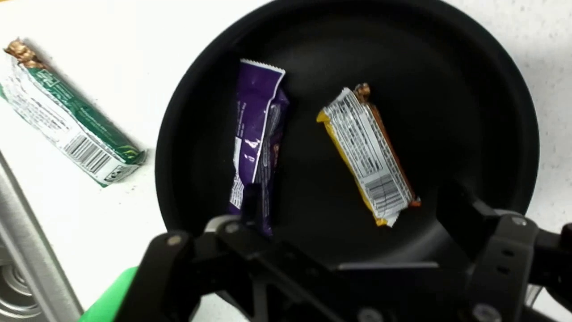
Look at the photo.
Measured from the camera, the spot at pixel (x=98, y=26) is 25.7 cm away.
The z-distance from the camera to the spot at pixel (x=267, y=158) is 26.9 cm.
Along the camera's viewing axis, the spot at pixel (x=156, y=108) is 28.2 cm out.
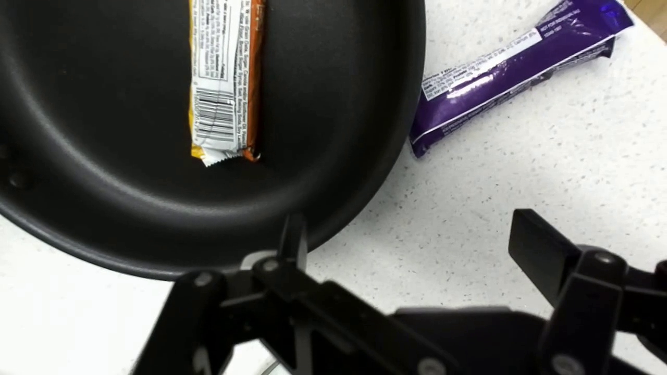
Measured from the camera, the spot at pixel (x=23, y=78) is 24.6 cm away.
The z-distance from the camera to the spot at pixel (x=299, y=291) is 9.8 cm.
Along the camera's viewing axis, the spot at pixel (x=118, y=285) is 32.7 cm out.
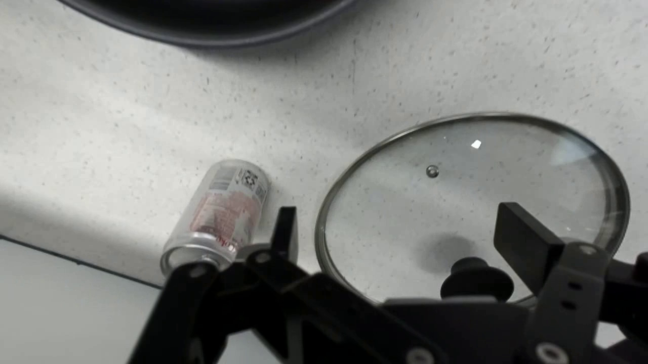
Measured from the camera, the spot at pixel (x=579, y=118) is 28.3 cm away.
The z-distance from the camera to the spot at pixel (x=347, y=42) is 26.0 cm.
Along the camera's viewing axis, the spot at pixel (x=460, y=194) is 33.1 cm out.
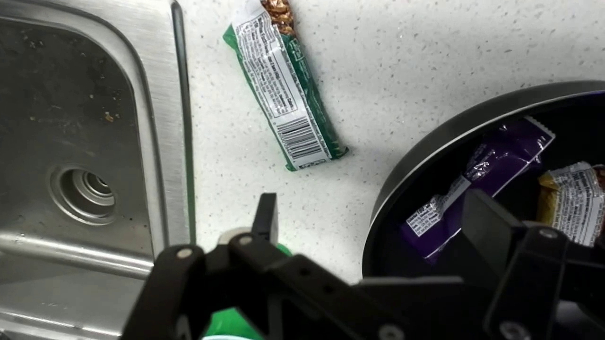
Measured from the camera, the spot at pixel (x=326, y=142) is 26.3 cm away.
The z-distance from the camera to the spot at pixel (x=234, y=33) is 24.3 cm.
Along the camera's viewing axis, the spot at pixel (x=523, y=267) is 9.1 cm out.
